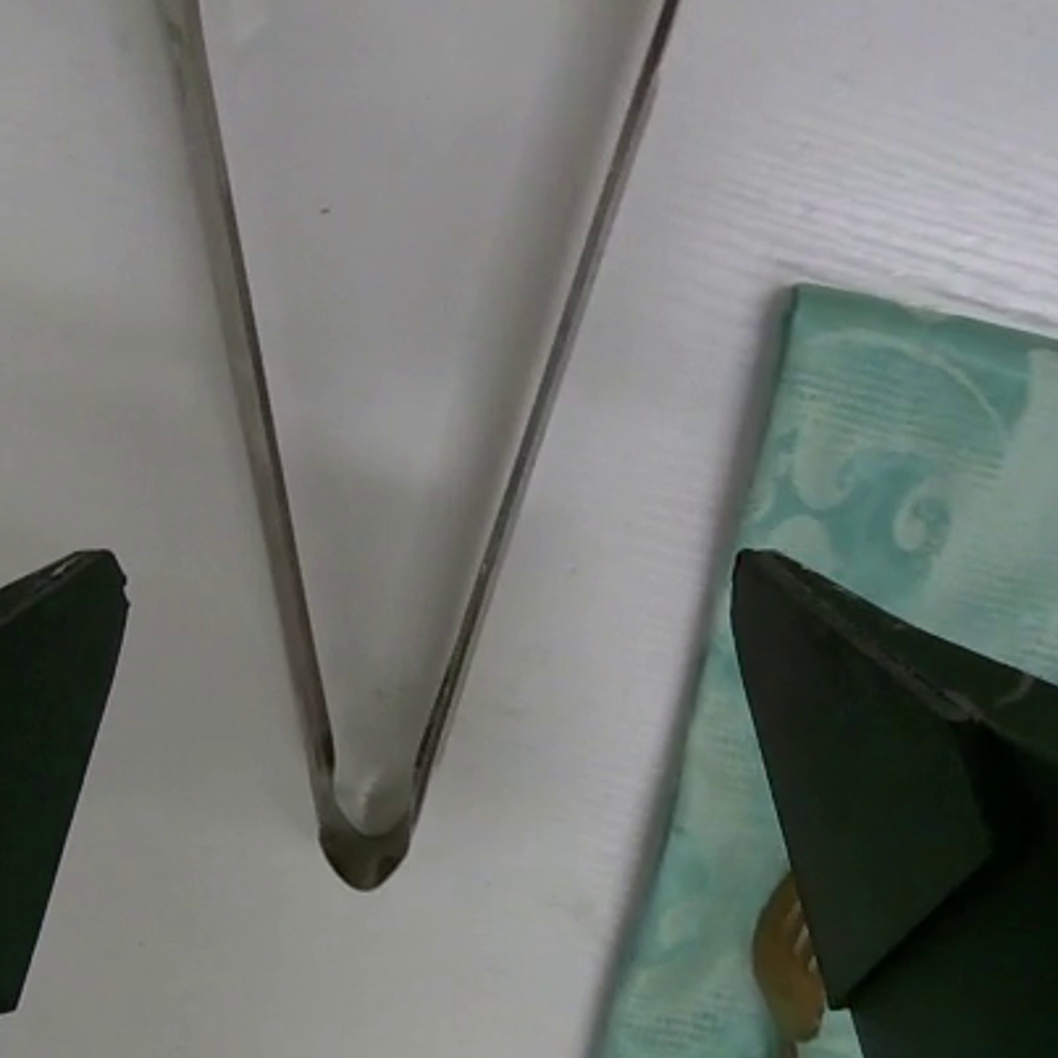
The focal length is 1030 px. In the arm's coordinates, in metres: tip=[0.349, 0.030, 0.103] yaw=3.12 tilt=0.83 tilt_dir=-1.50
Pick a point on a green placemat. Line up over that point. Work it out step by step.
Green placemat: at (1043, 486)
Going straight down, the gripper lands at: (471, 507)
Offset right in the image ≈ 0.125 m
Offset up in the image ≈ 0.007 m
Image right, in the arm's axes = (cos(yaw), sin(yaw)) = (cos(3.12), sin(3.12)) = (-1.000, 0.022)
Image up, in the arm's axes = (-sin(yaw), cos(yaw)) = (-0.022, -1.000)
Move = offset right × image right + offset up × image up = 0.125 × (-1.000, 0.022) + 0.007 × (-0.022, -1.000) = (-0.125, -0.004) m
Goal = tip + move = (0.349, 0.030) + (-0.125, -0.004) = (0.224, 0.026) m
Distance to move = √((-0.125)² + (-0.004)²) = 0.125 m
Already lined up (within 0.02 m)? 0.125 ≥ 0.02, so no
